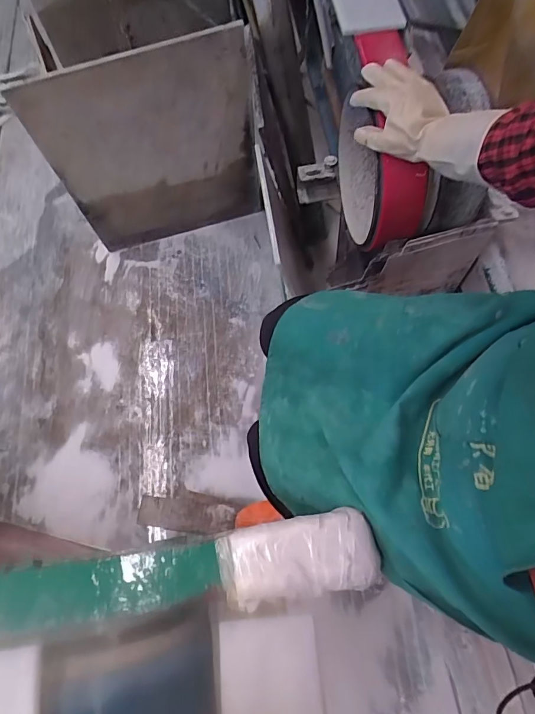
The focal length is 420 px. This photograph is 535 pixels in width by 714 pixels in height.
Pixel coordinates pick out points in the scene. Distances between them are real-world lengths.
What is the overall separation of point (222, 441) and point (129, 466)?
10.86 inches

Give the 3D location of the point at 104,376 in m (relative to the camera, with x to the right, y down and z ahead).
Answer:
(-0.511, 0.060, 1.304)

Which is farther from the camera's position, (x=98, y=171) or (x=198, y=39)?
(x=98, y=171)

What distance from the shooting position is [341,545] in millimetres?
443

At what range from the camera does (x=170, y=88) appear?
1.00 m

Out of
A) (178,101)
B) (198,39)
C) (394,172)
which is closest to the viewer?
(394,172)

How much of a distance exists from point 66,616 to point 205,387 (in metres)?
0.87

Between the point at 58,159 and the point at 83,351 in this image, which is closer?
the point at 58,159

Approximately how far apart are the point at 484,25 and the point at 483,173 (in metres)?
0.92

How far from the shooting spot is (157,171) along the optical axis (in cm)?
123.3

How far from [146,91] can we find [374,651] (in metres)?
1.46

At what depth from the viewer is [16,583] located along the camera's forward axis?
445 mm

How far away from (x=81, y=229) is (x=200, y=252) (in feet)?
1.44

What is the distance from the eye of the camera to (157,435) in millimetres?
1223

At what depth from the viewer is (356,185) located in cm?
89.2

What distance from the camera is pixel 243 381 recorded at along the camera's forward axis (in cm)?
128.6

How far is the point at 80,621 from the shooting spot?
1.411ft

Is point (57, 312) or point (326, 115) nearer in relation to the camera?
point (326, 115)

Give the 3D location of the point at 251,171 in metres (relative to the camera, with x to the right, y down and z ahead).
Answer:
(-0.050, -0.588, 1.322)

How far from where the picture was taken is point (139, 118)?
1.07 meters

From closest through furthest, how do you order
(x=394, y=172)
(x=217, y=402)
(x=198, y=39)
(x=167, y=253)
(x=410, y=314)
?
(x=410, y=314)
(x=394, y=172)
(x=198, y=39)
(x=217, y=402)
(x=167, y=253)

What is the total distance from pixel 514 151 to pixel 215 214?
1122mm

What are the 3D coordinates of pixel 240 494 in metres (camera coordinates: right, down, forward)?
(-0.077, 0.383, 1.161)
